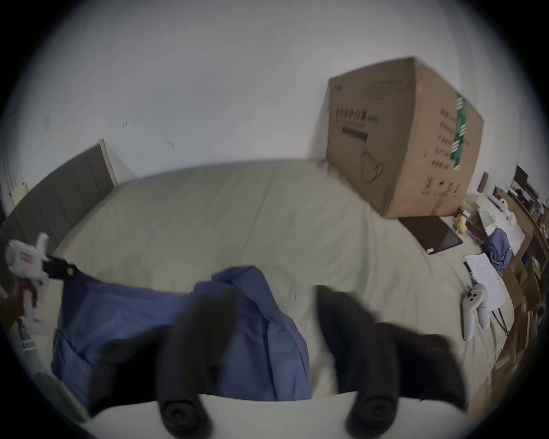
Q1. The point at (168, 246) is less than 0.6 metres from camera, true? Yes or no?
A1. yes

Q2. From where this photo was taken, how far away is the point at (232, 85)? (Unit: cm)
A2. 63.5 centimetres

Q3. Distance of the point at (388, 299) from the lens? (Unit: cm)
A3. 23.2 centimetres

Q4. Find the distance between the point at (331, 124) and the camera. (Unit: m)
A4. 0.758 metres

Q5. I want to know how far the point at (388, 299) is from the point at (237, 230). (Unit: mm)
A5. 368 millimetres

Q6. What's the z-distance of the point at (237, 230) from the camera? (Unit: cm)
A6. 39.7 centimetres

